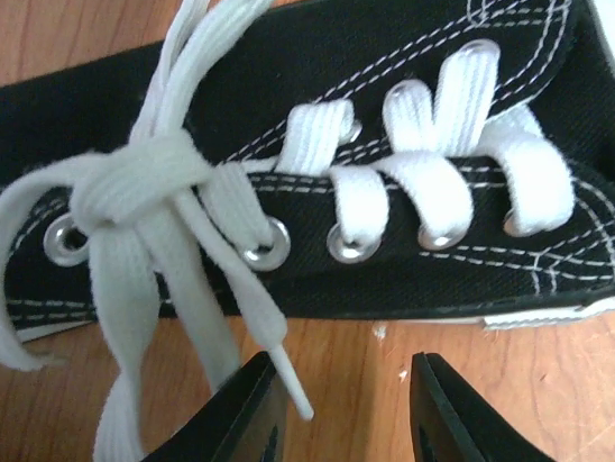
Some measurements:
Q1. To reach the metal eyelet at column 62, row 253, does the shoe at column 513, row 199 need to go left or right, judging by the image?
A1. left

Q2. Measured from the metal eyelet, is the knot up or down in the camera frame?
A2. up

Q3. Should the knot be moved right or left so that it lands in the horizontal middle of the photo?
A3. right

